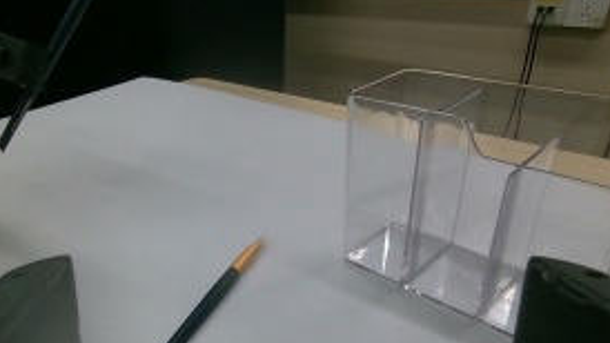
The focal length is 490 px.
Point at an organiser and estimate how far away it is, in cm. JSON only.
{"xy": [502, 170], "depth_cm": 19.6}
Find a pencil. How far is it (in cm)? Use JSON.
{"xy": [217, 292], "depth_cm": 26.4}
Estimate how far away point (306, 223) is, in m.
0.331
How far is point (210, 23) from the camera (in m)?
1.335
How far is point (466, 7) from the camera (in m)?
1.351
